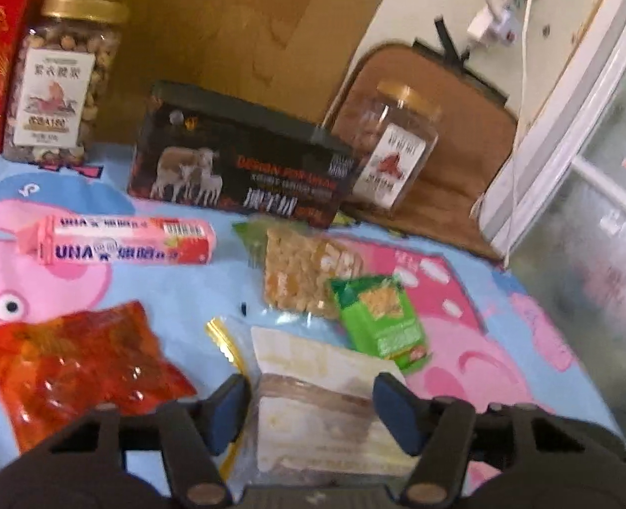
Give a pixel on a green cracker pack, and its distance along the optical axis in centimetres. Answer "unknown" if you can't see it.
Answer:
[383, 322], 23.6 cm
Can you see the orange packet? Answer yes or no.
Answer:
Yes.
